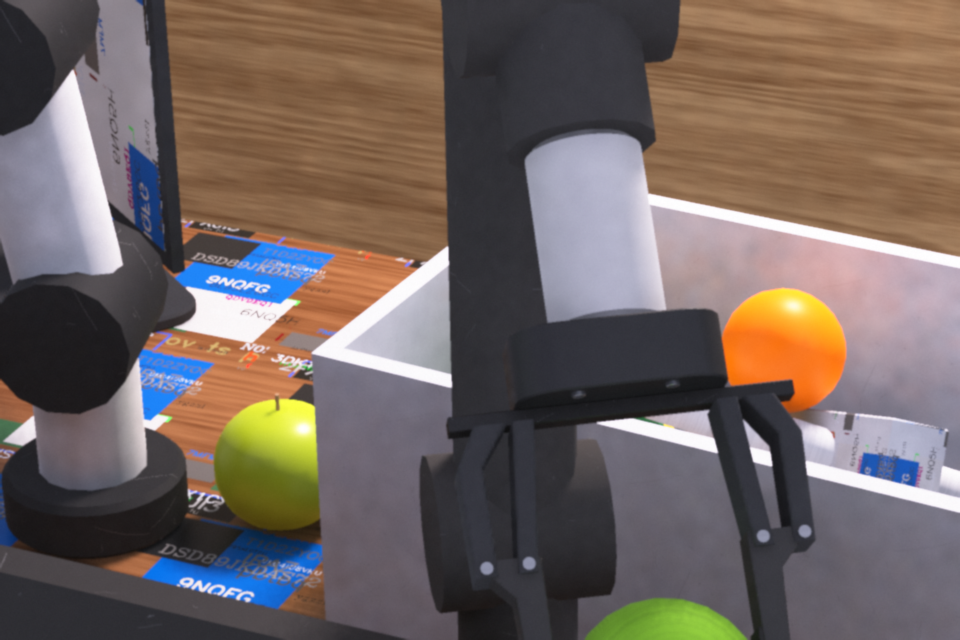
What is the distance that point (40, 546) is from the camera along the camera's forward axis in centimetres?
163.2

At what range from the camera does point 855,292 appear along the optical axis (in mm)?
1602

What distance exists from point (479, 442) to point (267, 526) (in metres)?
0.648

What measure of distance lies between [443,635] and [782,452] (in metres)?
0.543

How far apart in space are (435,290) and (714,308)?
7.15 inches

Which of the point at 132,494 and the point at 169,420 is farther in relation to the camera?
the point at 169,420

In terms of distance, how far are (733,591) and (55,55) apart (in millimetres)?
455

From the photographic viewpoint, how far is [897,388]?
161.4 cm

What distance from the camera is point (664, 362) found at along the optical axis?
1.002 meters

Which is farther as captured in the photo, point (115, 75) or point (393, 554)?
point (115, 75)

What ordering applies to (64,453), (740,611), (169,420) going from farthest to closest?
1. (169,420)
2. (64,453)
3. (740,611)

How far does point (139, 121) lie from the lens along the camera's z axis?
1667 mm

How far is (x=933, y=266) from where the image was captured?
1.570 m

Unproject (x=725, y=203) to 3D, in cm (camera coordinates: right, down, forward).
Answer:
(19.4, -9.2, 223.6)

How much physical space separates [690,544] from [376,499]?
18.5 cm

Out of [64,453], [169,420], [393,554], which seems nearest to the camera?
[393,554]

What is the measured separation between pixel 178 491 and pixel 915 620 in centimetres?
48.0

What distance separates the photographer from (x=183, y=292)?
1916mm

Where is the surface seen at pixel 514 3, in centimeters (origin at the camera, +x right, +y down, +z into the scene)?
(1.3, -11.6, 103.3)

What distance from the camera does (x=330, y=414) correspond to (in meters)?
1.498

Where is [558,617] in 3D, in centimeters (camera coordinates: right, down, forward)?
(3.6, 13.8, 130.8)

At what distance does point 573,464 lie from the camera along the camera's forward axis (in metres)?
1.282

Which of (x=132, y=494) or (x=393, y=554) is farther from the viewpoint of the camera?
(x=132, y=494)
